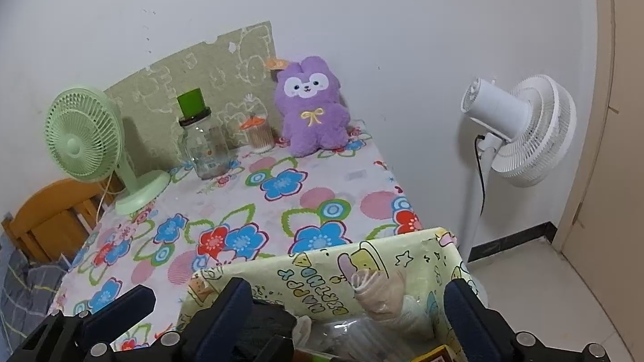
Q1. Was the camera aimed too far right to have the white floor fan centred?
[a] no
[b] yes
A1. a

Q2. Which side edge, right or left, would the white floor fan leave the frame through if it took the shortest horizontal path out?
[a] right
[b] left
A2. a

